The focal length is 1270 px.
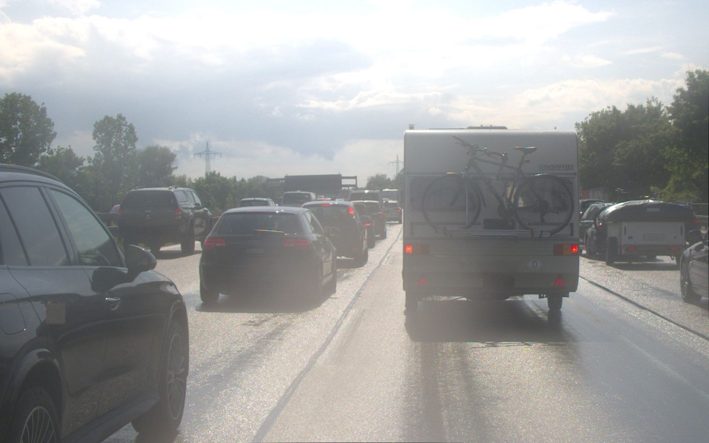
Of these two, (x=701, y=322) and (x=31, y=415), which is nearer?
(x=31, y=415)

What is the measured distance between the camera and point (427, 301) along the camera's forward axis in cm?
1527

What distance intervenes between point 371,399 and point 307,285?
820 cm

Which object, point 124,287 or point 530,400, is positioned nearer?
point 124,287

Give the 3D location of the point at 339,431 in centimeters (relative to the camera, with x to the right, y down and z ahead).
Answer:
(-8, 141, 839)

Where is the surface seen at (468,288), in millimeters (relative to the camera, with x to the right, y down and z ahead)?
(1402, 855, 15235)

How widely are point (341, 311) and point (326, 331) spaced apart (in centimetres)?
237

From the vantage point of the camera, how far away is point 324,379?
10.7m

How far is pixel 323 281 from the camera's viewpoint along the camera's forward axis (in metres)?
17.7

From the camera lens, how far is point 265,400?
31.1 ft

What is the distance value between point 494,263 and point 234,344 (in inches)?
142

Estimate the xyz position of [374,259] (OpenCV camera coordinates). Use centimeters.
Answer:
(51, 96, 2873)

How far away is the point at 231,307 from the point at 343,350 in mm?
5119

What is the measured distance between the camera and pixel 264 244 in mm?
17401

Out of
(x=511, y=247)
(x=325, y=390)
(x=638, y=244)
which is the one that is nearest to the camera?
(x=325, y=390)

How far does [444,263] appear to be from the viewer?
49.6 ft

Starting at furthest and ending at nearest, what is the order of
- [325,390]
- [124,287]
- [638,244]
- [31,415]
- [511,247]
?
[638,244], [511,247], [325,390], [124,287], [31,415]

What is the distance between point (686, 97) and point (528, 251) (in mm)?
58196

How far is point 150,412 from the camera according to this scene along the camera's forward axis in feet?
23.6

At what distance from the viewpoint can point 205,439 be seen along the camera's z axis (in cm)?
805

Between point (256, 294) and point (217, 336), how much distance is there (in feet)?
12.6

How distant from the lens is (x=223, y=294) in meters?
17.9

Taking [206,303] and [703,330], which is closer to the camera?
[703,330]
